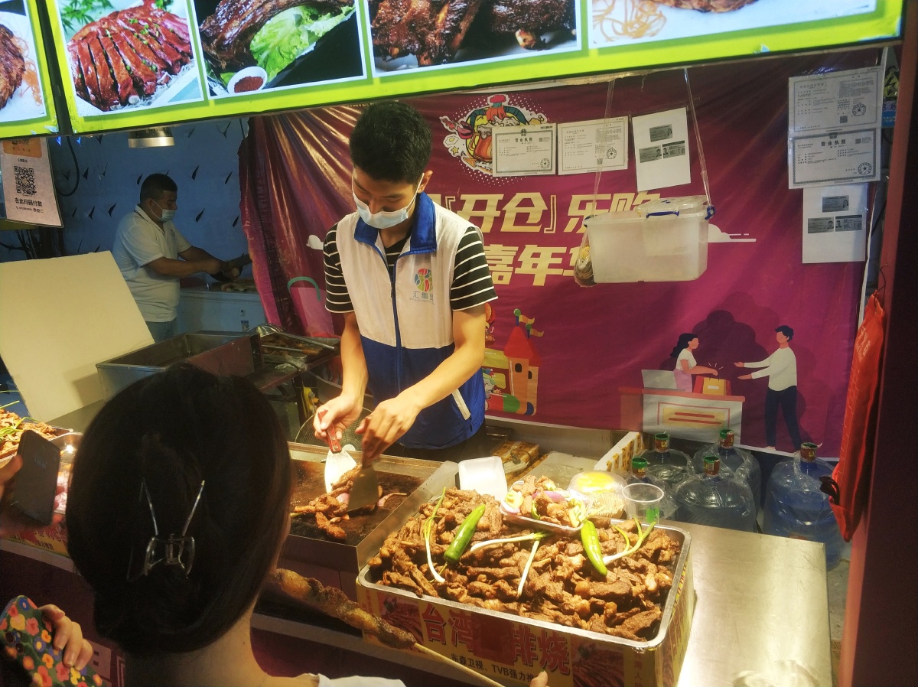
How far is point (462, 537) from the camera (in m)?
1.329
